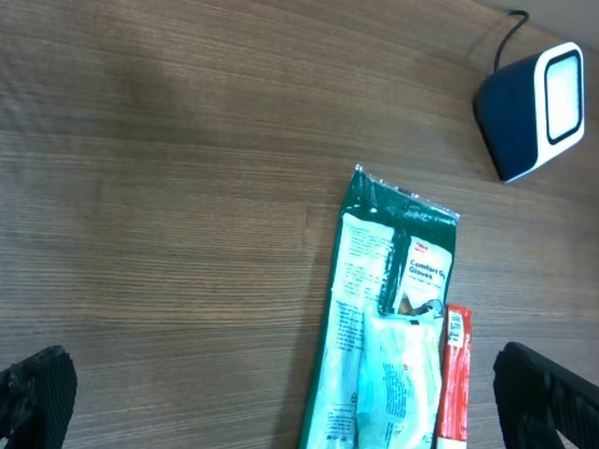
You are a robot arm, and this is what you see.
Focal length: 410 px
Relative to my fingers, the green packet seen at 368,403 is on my right.
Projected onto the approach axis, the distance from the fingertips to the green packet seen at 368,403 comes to 6.0 inches.
